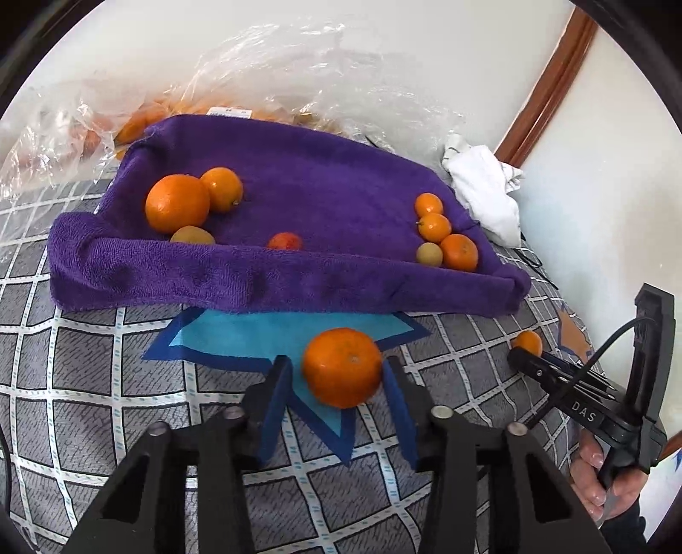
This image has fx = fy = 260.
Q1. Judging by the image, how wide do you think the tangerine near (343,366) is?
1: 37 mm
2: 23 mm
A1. 1

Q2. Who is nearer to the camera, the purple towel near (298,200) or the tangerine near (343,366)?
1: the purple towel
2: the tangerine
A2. 2

